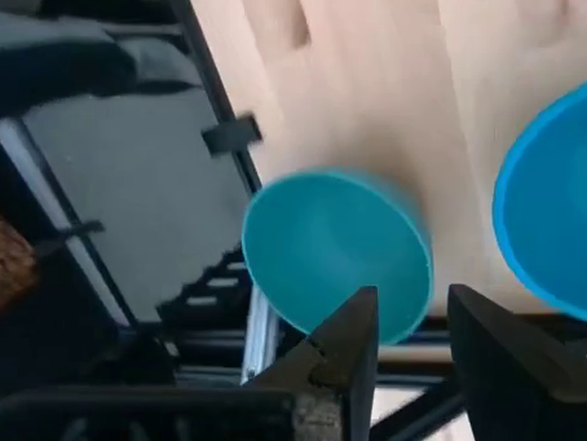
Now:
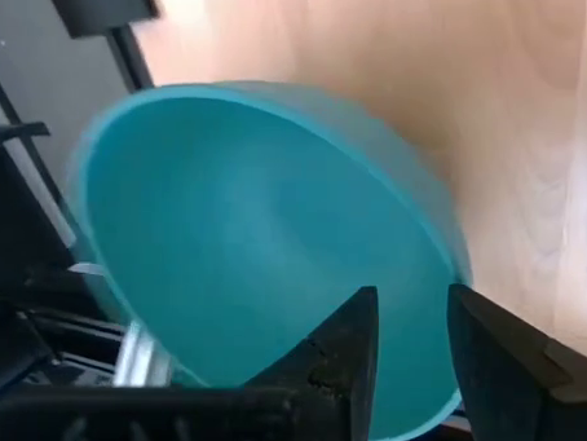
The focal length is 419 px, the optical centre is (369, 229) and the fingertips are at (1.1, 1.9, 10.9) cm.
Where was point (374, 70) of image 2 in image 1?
[371, 146]
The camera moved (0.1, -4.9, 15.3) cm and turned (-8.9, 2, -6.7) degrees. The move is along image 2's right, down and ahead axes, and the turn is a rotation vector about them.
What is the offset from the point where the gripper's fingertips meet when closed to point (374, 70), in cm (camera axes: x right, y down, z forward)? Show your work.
Same point in image 1: (371, 146)
Lens distortion: small, but the shift is too small to rely on once the turn is undone
Depth ≈ 15.7 cm
Right of the camera = (x - centre x) · depth / focal length = (374 - 369) · 15.7 / 419 = 0.2 cm
Down from the camera = (y - centre y) · depth / focal length = (70 - 229) · 15.7 / 419 = -6.0 cm
From the fingertips = (right, down, depth) - fingertips = (0.2, -6.0, 15.7) - (1.1, 1.9, 10.9) = (-0.9, -7.9, 4.8) cm
Between the fingers? no
